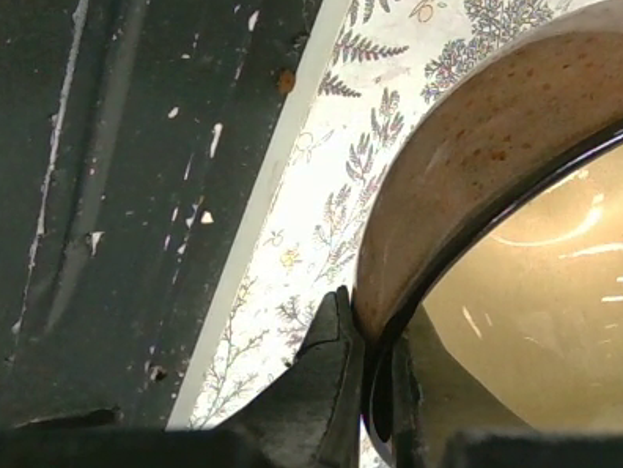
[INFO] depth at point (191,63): 24.2 centimetres
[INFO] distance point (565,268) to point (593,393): 3.5 centimetres
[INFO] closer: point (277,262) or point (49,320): Point (49,320)
